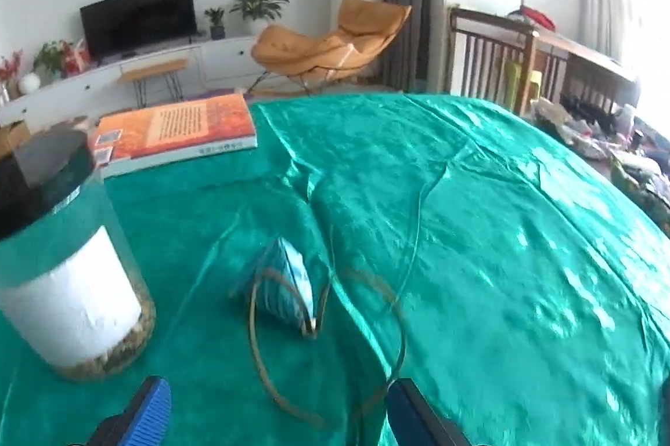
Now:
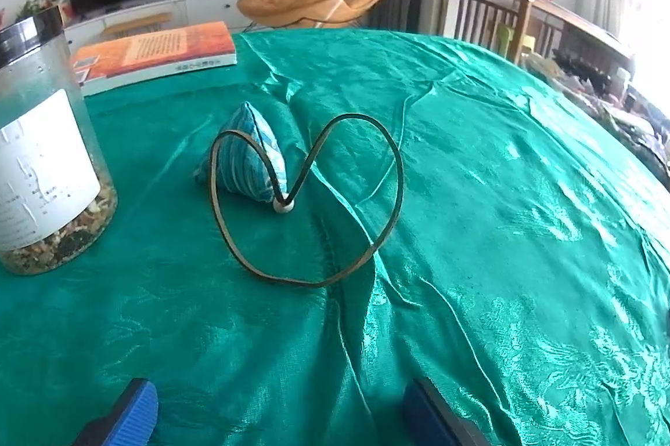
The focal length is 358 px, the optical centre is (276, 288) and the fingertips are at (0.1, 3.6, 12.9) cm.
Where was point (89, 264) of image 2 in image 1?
[137, 380]
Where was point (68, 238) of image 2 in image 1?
[115, 355]
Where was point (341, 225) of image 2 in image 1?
[362, 349]
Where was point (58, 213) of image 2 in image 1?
[106, 338]
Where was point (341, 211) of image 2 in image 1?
[361, 337]
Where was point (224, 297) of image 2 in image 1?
[262, 422]
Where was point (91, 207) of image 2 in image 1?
[135, 328]
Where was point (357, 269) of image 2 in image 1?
[376, 400]
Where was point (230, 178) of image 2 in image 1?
[262, 302]
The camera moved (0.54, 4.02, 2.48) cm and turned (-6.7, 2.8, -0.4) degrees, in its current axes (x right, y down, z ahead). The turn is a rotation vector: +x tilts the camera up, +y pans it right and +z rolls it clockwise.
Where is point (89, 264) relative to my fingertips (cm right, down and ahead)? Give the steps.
In image 1: (137, 380)
Lens distortion: too large to triangulate
Depth by eye ≈ 15.7 cm
Right of the camera ≈ -9.1 cm
Down from the camera ≈ -1.2 cm
Offset = (right, down, depth) - fingertips = (-9.1, -1.2, 15.7) - (0.1, 3.6, 12.9) = (-9.2, -4.8, 2.8) cm
Between the fingers? no
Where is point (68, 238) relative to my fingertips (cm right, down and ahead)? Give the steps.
In image 1: (115, 355)
Lens distortion: too large to triangulate
Depth by eye ≈ 15.4 cm
Right of the camera ≈ -10.2 cm
Down from the camera ≈ -2.4 cm
Offset = (right, down, depth) - fingertips = (-10.2, -2.4, 15.4) - (0.1, 3.6, 12.9) = (-10.3, -6.0, 2.5) cm
Between the fingers? no
